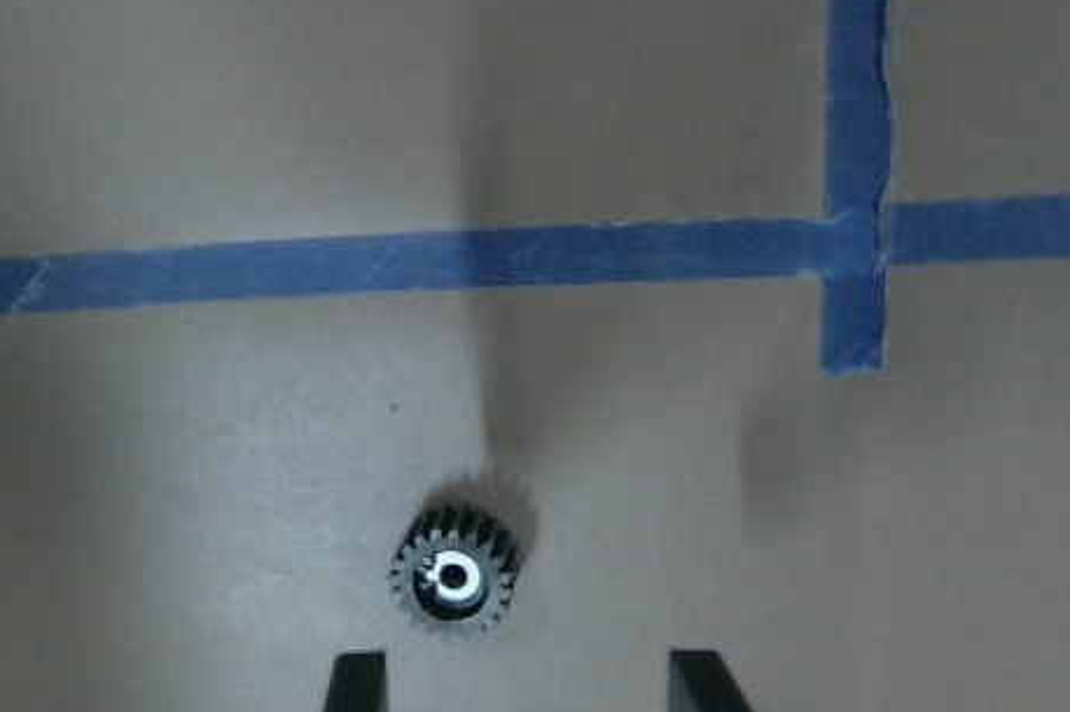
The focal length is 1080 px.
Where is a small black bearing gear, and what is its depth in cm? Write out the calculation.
Pixel: (454, 568)
Edges: (391, 568), (517, 568)
Span in pixels = 517 − 391 = 126 px
True span ≈ 2.2 cm
Depth = focal length × true span / span in pixels = 1080 × 2.2 / 126 = 18.9 cm
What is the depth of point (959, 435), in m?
0.178
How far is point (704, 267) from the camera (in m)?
0.175
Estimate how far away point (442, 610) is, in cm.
19.2
